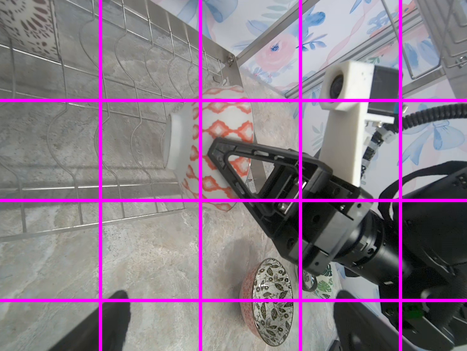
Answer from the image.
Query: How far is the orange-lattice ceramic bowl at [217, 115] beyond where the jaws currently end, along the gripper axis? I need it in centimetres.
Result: 10.6 cm
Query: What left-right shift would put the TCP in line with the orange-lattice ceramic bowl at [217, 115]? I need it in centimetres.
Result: 1.1 cm left
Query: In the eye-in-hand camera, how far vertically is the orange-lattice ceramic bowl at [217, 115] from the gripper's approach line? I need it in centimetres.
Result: 5.5 cm up
